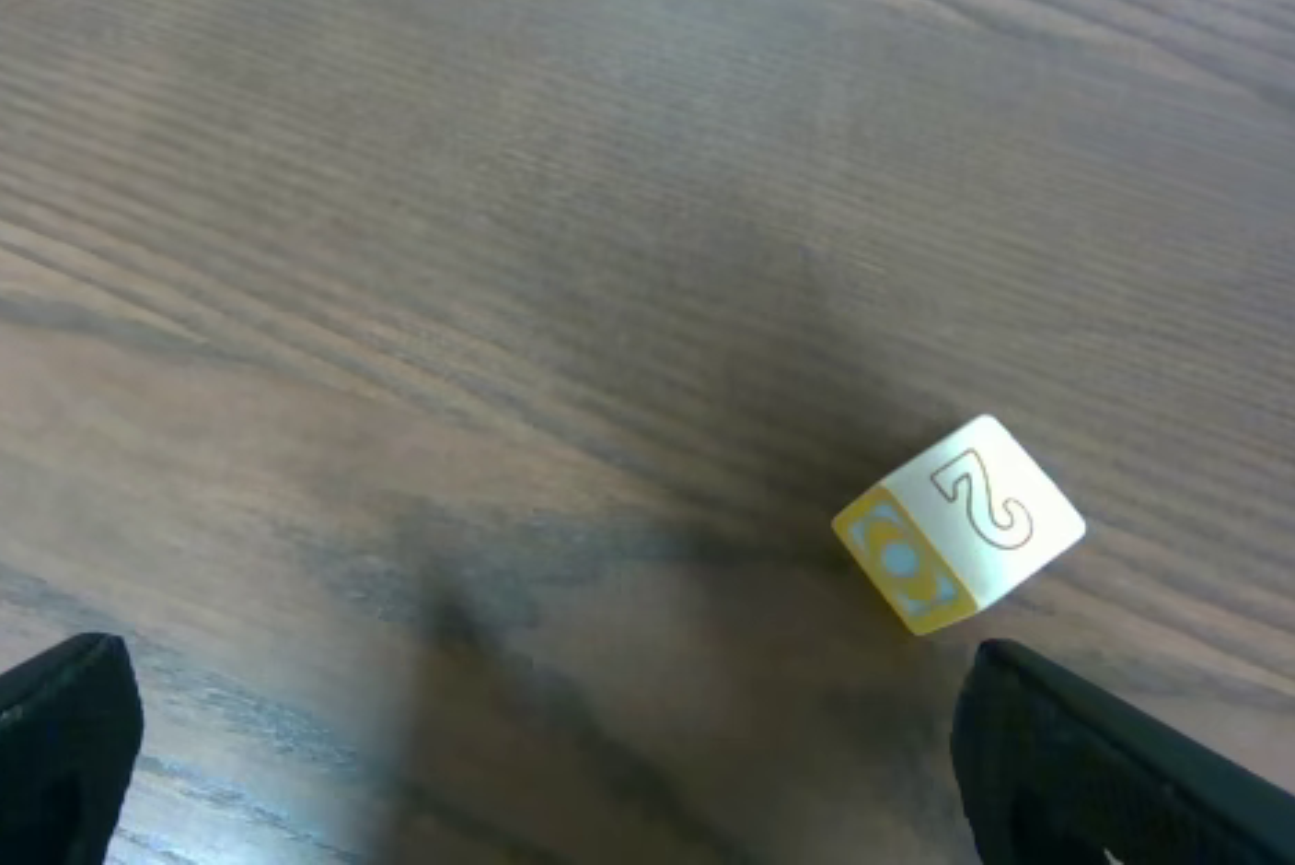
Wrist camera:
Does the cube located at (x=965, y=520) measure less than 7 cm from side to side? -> Yes.
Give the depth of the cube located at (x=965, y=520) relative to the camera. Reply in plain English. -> The cube located at (x=965, y=520) lies at roughly 17.1 cm from the camera.
